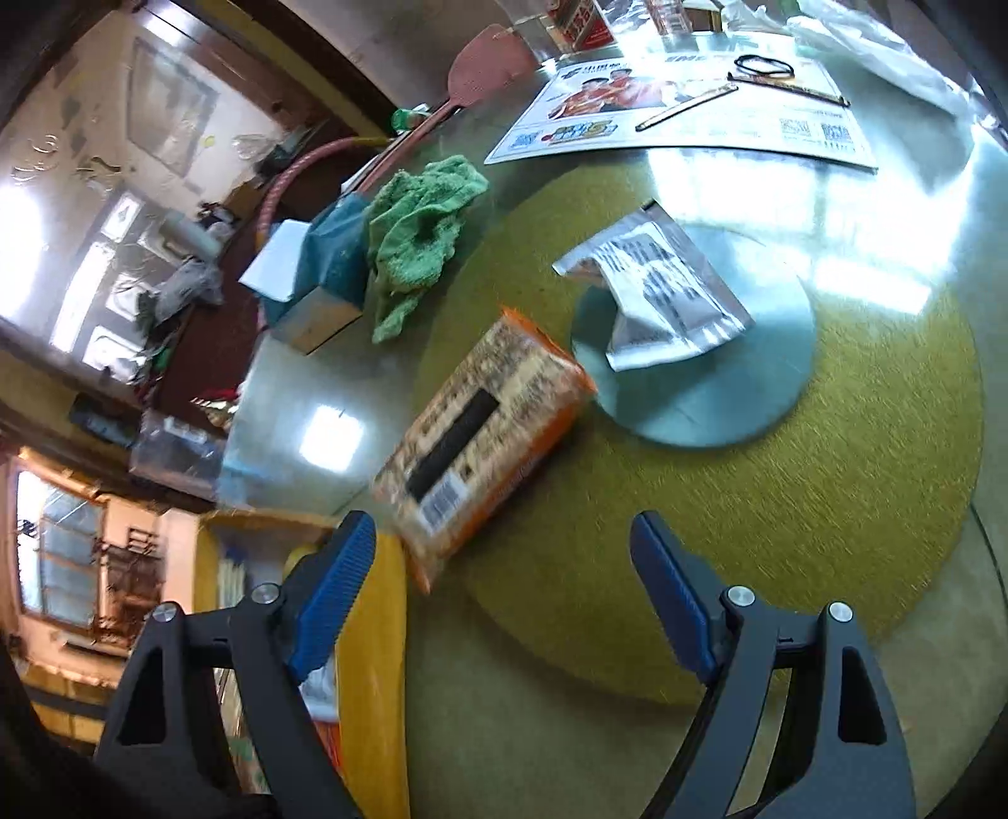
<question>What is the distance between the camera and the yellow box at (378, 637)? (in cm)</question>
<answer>Depth: 14.6 cm.</answer>
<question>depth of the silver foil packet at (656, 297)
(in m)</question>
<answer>I'd say 0.154 m.</answer>
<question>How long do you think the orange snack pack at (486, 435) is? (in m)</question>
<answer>0.112 m, roughly.</answer>
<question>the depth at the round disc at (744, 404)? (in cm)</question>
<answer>Its depth is about 13.6 cm.</answer>
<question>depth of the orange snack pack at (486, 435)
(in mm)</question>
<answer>The depth is 164 mm.</answer>
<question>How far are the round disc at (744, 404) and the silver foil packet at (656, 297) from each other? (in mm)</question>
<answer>About 59 mm apart.</answer>
